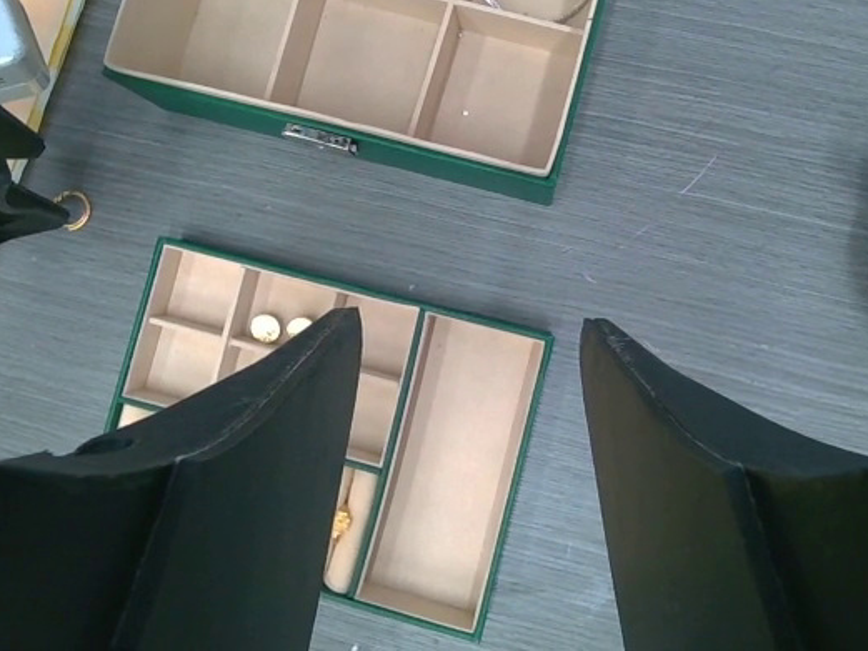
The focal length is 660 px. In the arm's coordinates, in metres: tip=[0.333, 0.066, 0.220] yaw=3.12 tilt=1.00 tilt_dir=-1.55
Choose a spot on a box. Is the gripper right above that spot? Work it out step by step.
Box: at (304, 5)
Where the gripper would land: (497, 332)
Offset right in the image ~ -0.103 m
Offset up in the image ~ 0.171 m
Image right, in the arm's axes = (cos(yaw), sin(yaw)) = (cos(3.12), sin(3.12)) = (-1.000, 0.022)
Image up, in the arm's axes = (-sin(yaw), cos(yaw)) = (-0.022, -1.000)
Move = offset right * image right + offset up * image up = -0.103 * (-1.000, 0.022) + 0.171 * (-0.022, -1.000) = (0.099, -0.173) m
New position = tip + move = (0.333, 0.066) + (0.099, -0.173) = (0.432, -0.107) m
Distance to move = sqrt(0.099**2 + (-0.173)**2) = 0.199 m
Lined up (within 0.02 m)? 0.199 >= 0.02, so no
